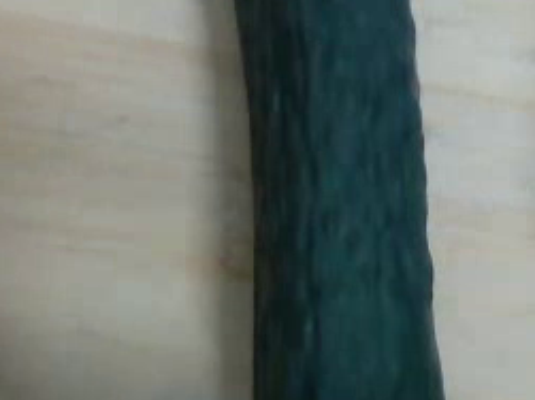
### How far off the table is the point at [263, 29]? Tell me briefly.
It's 2.2 centimetres up.

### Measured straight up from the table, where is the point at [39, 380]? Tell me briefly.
It's 0.0 centimetres up.

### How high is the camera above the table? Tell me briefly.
It's 26.7 centimetres up.

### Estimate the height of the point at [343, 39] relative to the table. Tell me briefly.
Its height is 3.1 centimetres.

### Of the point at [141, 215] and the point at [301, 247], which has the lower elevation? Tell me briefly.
It's the point at [141, 215].

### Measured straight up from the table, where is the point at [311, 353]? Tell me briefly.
Its height is 3.2 centimetres.

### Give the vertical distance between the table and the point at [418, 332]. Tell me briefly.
Its height is 3.1 centimetres.

